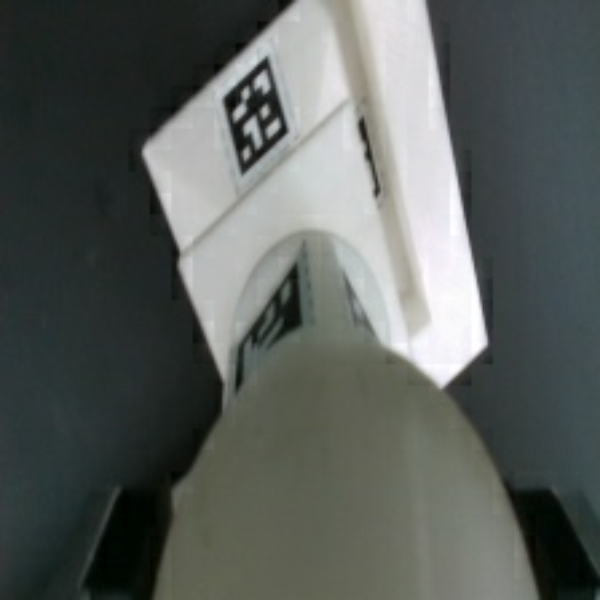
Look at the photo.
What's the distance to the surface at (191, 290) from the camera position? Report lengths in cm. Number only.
12.4
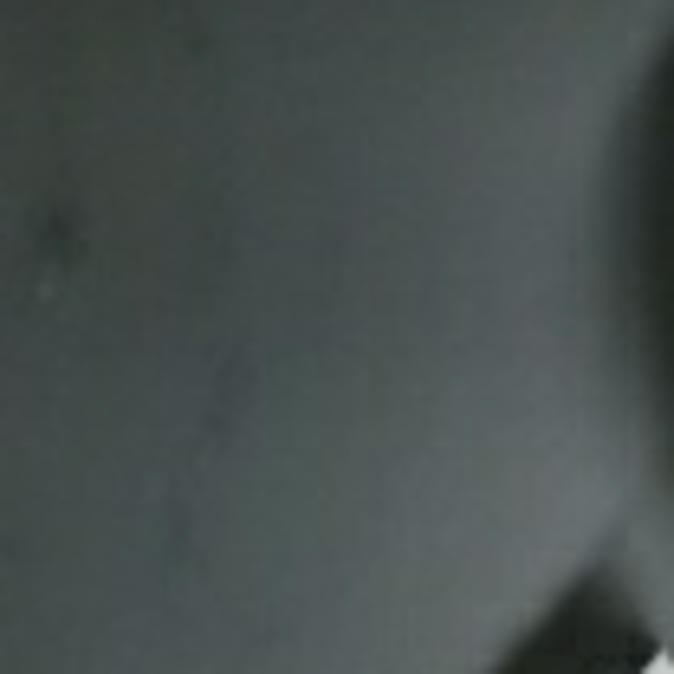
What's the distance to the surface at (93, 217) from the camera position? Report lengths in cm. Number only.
19.1
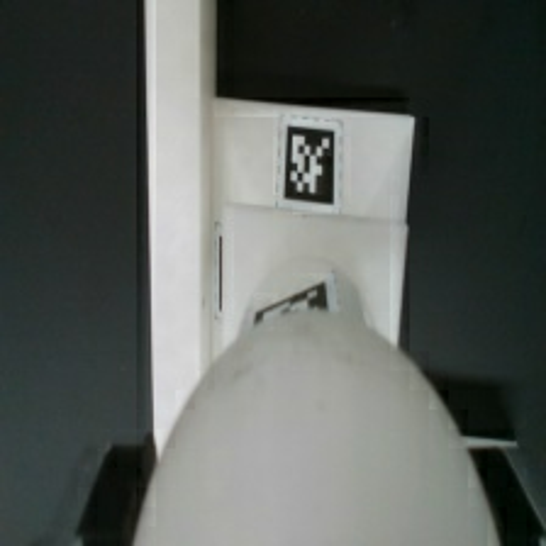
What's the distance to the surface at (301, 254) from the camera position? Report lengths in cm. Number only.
11.9
